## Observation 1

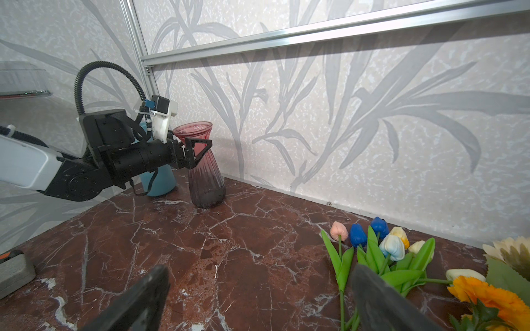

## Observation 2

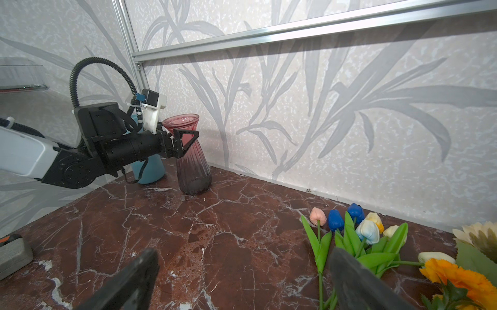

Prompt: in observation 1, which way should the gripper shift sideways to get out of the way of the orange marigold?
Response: left

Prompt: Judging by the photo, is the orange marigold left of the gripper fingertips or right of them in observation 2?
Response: right

